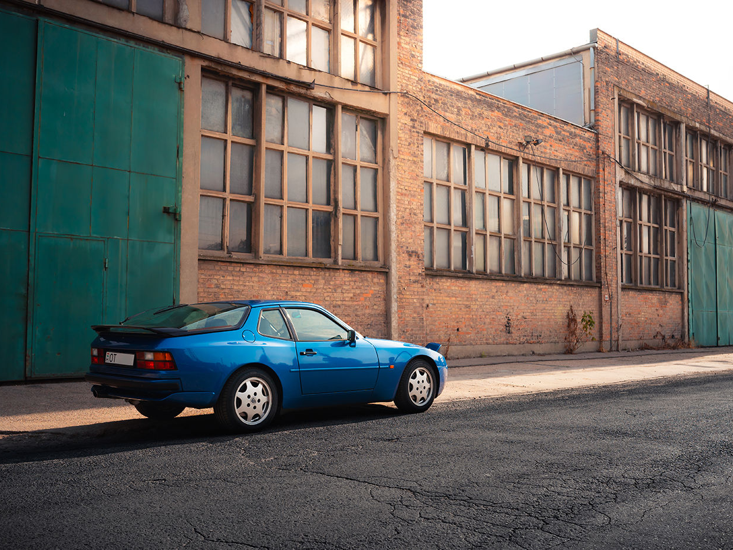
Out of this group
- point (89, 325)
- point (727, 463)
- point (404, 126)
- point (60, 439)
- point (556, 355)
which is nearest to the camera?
point (727, 463)

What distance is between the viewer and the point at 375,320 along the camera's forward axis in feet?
46.5

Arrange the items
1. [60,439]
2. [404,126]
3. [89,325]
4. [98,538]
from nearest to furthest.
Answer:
[98,538], [60,439], [89,325], [404,126]

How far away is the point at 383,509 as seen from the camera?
3.91 meters

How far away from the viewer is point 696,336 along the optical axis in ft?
79.5

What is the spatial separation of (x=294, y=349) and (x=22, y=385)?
16.7 feet

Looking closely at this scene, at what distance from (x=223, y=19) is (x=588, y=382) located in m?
9.32

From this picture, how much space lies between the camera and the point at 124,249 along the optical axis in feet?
34.8

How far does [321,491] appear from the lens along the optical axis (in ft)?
14.0

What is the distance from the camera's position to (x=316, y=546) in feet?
10.8

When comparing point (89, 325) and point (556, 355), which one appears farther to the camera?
point (556, 355)

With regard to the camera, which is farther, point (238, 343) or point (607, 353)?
point (607, 353)

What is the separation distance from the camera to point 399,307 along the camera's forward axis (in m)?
14.5

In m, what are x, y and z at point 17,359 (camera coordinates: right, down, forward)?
(-5.08, 1.24, 9.55)

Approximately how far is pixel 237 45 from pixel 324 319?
695 centimetres

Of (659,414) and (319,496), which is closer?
(319,496)

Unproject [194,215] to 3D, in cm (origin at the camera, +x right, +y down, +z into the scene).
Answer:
(-300, -104, 1141)

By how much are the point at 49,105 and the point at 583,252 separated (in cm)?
1546

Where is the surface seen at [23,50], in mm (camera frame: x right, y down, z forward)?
(-5113, -3350, 9775)

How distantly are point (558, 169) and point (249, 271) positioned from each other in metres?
11.1

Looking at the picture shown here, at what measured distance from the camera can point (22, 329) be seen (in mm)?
9619

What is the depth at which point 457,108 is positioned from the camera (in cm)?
1639

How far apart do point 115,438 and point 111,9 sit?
7.42 metres
